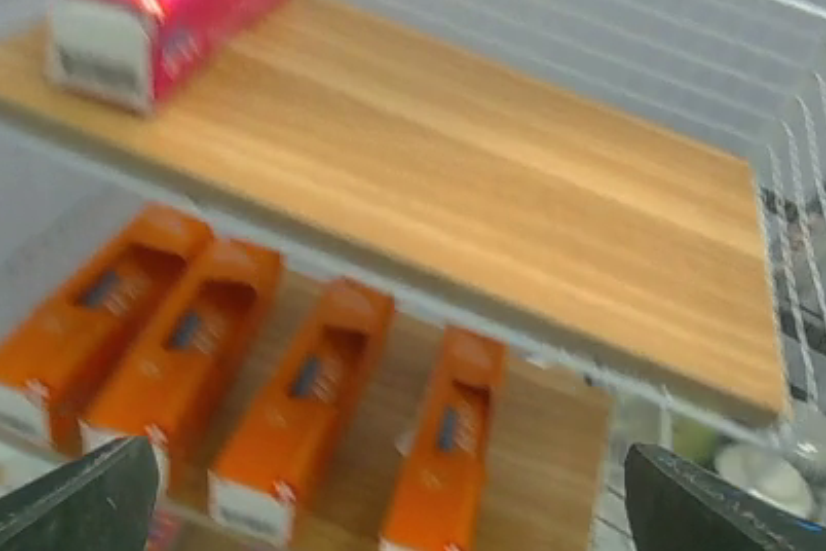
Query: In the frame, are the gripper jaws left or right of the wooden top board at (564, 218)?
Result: left
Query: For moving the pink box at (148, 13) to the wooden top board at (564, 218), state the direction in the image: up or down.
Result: down
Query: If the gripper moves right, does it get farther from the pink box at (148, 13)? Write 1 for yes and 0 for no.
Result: 1
